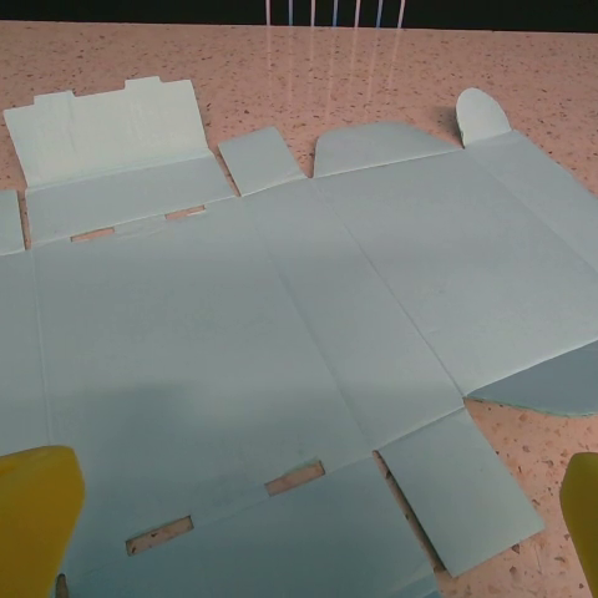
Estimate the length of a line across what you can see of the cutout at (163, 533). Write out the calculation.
Actual size ≈ 2.0 cm
Opposite edges: (126, 549), (192, 522)
Size in pixels = √((192 − 126)² + (549 − 522)²) = 71 px
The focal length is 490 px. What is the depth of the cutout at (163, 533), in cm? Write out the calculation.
Depth = focal length × actual size / size in pixels = 490 × 2.0 / 71 = 13.8 cm
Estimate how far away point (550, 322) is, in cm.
20.6
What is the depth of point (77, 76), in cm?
33.3
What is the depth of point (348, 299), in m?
0.21
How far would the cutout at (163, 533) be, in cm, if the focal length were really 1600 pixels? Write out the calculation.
Depth = focal length × actual size / size in pixels = 1600 × 2.0 / 71 = 45.1 cm
